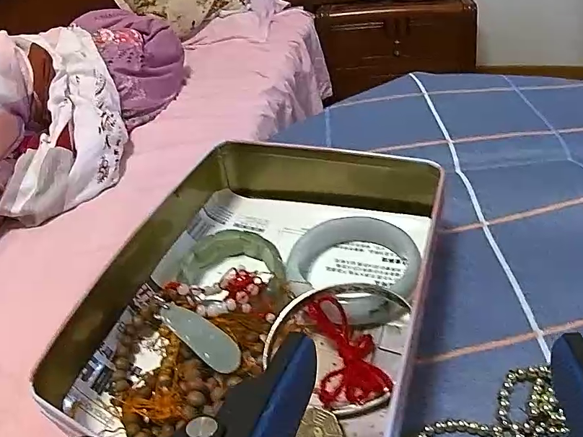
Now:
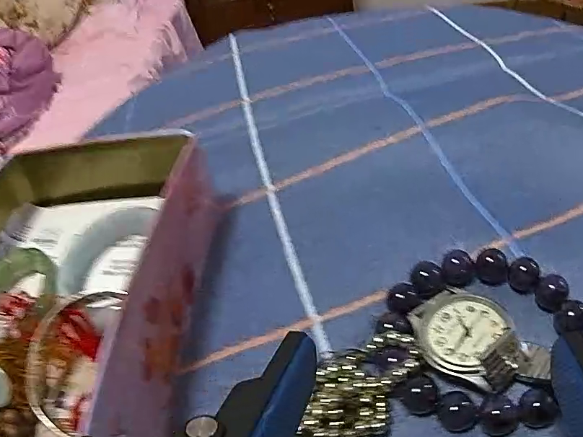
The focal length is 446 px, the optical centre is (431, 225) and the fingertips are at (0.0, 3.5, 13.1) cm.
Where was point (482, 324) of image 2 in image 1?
out of view
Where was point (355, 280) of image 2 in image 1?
[563, 307]
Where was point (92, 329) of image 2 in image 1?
[337, 316]
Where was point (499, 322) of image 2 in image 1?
out of view
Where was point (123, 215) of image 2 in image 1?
[355, 222]
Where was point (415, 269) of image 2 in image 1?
out of view
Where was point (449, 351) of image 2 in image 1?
out of view
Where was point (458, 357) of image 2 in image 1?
out of view
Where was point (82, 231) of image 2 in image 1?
[310, 228]
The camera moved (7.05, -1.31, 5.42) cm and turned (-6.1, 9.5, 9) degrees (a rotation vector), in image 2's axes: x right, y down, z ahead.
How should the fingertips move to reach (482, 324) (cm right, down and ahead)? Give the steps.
Match in image 1: out of view, so can't triangulate
Depth by eye ≈ 16.0 cm
Right of the camera ≈ 1.9 cm
Down from the camera ≈ 3.7 cm
Offset = (right, down, depth) - fingertips = (1.9, 3.7, 16.0) - (0.0, 3.5, 13.1) = (1.9, 0.2, 2.9) cm
Between the fingers? no
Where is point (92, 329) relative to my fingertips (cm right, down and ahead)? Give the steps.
Match in image 1: (337, 316)
Lens distortion: too large to triangulate
Depth by eye ≈ 14.0 cm
Right of the camera ≈ -13.9 cm
Down from the camera ≈ 4.3 cm
Offset = (right, down, depth) - fingertips = (-13.9, 4.3, 14.0) - (0.0, 3.5, 13.1) = (-13.9, 0.8, 0.9) cm
Between the fingers? no
